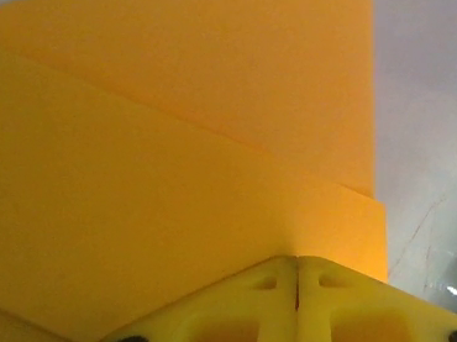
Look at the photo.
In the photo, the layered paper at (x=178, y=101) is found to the left of the gripper.
